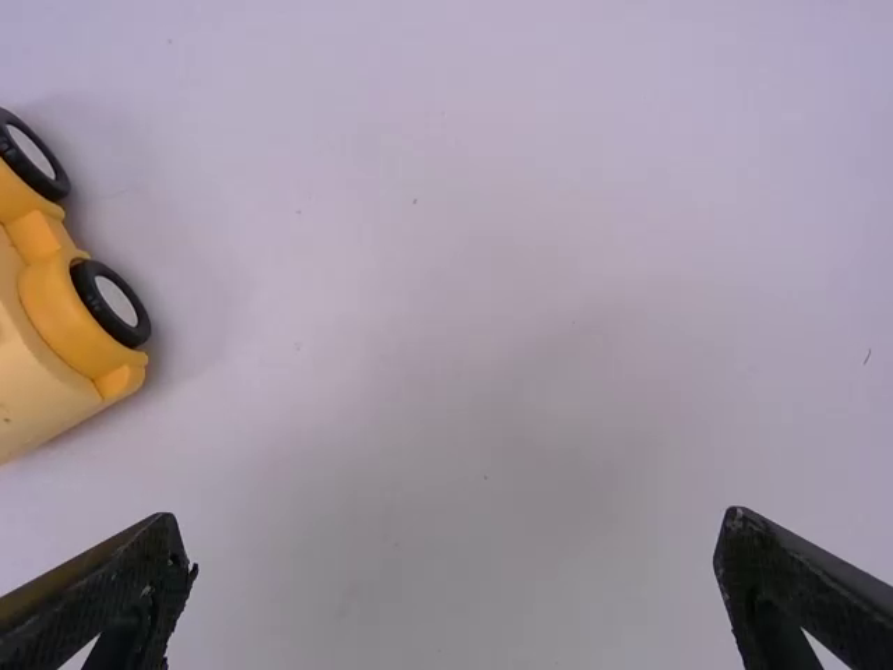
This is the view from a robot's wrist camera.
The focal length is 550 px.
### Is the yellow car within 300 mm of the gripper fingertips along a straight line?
Yes

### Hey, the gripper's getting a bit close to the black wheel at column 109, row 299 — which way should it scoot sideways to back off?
Right

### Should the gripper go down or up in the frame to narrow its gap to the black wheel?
Up

